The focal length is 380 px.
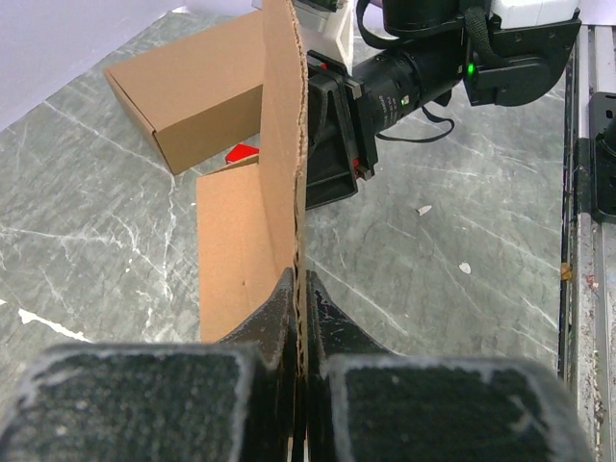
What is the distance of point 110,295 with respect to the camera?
33.8 cm

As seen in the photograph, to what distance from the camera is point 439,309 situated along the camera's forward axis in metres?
0.30

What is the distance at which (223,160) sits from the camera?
44.0cm

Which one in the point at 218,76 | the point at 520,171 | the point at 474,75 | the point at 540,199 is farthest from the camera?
the point at 218,76

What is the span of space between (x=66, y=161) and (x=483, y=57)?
477 millimetres

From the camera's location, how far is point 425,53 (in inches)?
11.58

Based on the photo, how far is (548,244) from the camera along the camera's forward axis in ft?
1.07

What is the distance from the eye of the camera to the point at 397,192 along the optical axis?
0.38 metres

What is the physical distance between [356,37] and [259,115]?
26.7 centimetres

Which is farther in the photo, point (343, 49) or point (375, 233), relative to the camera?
point (375, 233)

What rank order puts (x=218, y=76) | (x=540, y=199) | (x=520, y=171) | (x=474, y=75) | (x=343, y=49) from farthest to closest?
1. (x=218, y=76)
2. (x=520, y=171)
3. (x=540, y=199)
4. (x=474, y=75)
5. (x=343, y=49)

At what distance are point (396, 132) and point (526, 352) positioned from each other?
0.27 m

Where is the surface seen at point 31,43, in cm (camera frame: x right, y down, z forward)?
(-41.0, -28.2, 55.4)

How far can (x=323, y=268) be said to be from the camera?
1.097ft

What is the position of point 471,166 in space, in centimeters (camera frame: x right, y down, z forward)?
(17.2, -7.0, 39.4)

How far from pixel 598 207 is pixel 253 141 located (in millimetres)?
359

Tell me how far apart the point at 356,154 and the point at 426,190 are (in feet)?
0.37

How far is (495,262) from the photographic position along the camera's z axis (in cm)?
32.0

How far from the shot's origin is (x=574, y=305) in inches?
11.53

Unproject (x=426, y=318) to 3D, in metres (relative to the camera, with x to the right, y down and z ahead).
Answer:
(0.094, 0.067, 0.295)

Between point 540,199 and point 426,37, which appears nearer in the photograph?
point 426,37

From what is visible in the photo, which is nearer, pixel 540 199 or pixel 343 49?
pixel 343 49

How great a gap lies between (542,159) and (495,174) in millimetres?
58
